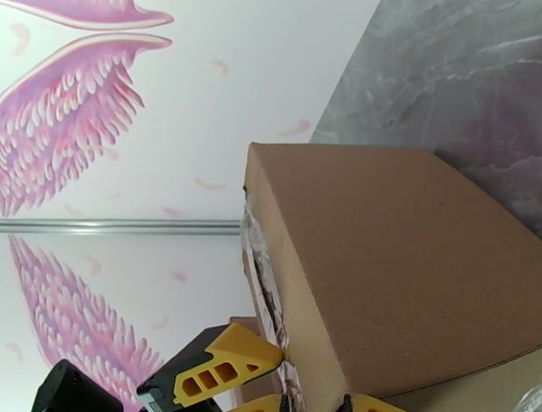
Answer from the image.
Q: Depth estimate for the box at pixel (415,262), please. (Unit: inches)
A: Roughly 6.2 in.
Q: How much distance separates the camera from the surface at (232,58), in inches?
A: About 20.2 in from the camera.
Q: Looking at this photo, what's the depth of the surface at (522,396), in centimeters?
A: Roughly 13.4 cm.
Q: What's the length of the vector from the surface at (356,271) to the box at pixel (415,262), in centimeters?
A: I'd say 3.0 cm.
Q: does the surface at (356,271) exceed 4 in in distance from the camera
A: Yes.
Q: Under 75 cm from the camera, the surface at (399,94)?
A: Yes.
